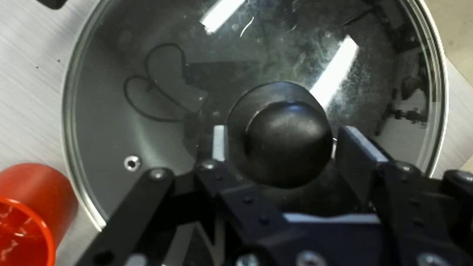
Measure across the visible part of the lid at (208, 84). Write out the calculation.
True size ≈ 23.9 cm
Endpoints: (64, 91), (444, 75)
Size in pixels = √((444 - 64)² + (91 - 75)²) = 380 px
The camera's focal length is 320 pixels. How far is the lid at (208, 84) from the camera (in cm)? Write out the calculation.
Distance = focal length × true size / size in pixels = 320 × 23.9 / 380 = 20.1 cm
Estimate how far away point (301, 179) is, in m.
0.160
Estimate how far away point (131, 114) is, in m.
0.203
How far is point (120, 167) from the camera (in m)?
0.204
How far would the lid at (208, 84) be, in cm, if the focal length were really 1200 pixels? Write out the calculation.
Distance = focal length × true size / size in pixels = 1200 × 23.9 / 380 = 75.5 cm
